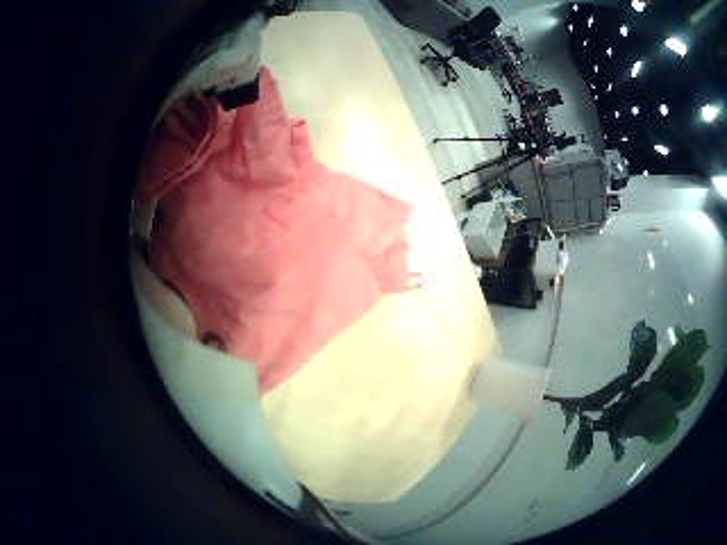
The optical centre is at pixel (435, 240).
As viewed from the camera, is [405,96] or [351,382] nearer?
[351,382]

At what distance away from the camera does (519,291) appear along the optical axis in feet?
4.172

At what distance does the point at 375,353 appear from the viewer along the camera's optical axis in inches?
8.69

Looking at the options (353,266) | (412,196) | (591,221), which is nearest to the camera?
(353,266)

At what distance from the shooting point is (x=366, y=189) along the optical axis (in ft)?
0.703

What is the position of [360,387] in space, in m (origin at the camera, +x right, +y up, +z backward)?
(-0.115, -0.223, -0.191)

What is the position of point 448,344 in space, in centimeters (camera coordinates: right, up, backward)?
(2.8, -23.3, -34.4)

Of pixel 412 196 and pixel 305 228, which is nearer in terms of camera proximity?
pixel 305 228

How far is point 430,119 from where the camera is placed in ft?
4.859

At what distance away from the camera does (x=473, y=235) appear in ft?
4.072

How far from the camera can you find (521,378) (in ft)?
1.167

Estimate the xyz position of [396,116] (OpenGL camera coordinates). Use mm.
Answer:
(-74, 231, -271)

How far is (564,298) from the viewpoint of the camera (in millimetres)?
1089

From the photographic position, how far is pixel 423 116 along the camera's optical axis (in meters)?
1.412

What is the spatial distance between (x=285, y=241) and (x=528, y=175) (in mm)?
2058

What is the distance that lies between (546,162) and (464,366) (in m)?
2.021

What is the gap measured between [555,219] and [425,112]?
1.826 meters

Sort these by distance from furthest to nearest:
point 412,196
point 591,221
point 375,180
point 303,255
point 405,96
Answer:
point 591,221 > point 405,96 > point 412,196 > point 375,180 > point 303,255

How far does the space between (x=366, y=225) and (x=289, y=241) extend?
101 mm

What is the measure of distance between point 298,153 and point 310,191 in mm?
52

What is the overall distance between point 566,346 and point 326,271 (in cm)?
130.5

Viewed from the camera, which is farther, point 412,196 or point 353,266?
point 412,196

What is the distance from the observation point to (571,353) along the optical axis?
0.736m
